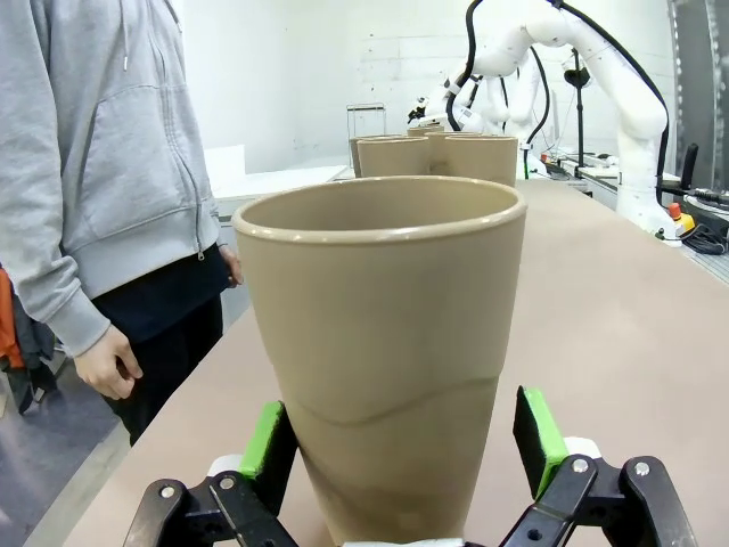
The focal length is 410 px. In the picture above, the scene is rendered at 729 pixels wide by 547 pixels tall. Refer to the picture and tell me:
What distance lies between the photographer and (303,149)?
360.9 centimetres

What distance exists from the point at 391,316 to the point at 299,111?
3.777 metres

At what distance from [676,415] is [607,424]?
0.188 feet

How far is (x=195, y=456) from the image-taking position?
23.7cm

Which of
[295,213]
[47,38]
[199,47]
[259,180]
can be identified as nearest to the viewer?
[295,213]

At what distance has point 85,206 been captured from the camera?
0.446m

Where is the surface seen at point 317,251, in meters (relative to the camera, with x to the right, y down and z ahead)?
(-0.009, -0.006, 0.075)

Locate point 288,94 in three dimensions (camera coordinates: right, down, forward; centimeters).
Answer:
(-65.1, -159.6, 323.6)

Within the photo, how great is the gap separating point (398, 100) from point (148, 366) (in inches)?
134.44

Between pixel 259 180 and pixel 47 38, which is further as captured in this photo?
pixel 259 180

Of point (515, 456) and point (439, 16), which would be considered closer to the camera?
point (515, 456)

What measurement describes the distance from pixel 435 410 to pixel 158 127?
22.13 inches

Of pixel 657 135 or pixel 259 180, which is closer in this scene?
pixel 657 135

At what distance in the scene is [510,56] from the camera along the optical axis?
2.963 feet

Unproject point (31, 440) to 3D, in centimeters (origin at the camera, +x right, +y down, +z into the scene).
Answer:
(-155.7, 74.0, 136.8)

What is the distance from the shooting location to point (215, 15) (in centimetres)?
191.1

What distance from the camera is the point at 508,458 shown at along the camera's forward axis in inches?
8.60

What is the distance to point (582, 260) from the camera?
500 mm

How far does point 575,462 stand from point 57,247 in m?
0.549

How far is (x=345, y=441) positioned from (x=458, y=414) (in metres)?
0.029

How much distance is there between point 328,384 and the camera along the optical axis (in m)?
0.091

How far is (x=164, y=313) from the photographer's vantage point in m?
0.548

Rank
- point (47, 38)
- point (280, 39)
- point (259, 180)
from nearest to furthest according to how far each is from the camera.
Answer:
point (47, 38) → point (259, 180) → point (280, 39)
